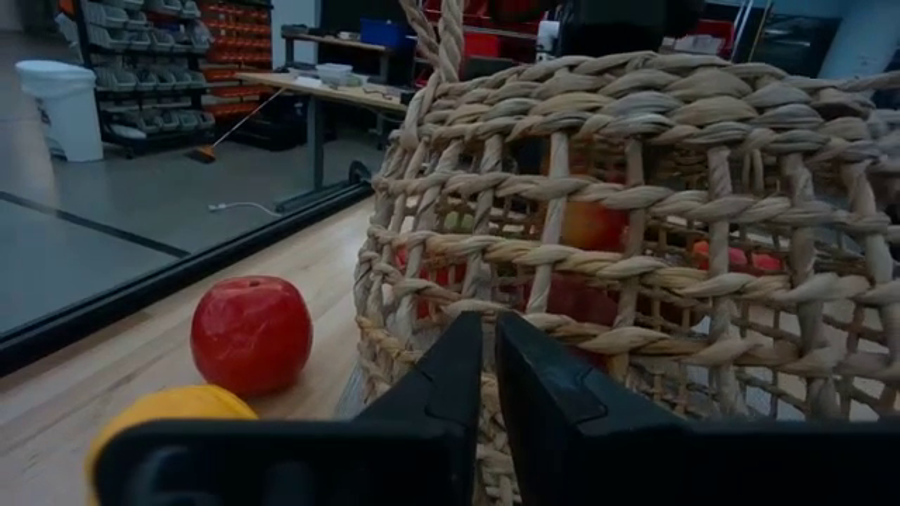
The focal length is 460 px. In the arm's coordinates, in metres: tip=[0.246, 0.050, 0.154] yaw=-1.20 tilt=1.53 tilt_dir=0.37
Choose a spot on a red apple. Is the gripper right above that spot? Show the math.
Red apple: at (252, 333)
Spot straight below the gripper: below the image
Offset right in the image: about -0.121 m
Offset up in the image: about 0.147 m
Image right, in the arm's axes = (cos(yaw), sin(yaw)) = (cos(-1.20), sin(-1.20)) = (0.362, -0.932)
Image up, in the arm's axes = (-sin(yaw), cos(yaw)) = (0.932, 0.362)
Move = offset right * image right + offset up * image up = -0.121 * (0.362, -0.932) + 0.147 * (0.932, 0.362) = (0.093, 0.166) m
New position = tip + move = (0.246, 0.050) + (0.093, 0.166) = (0.339, 0.216) m
Length of the move = sqrt(0.093^2 + 0.166^2) = 0.190 m
Lined up (within 0.02 m)? 0.190 >= 0.02, so no
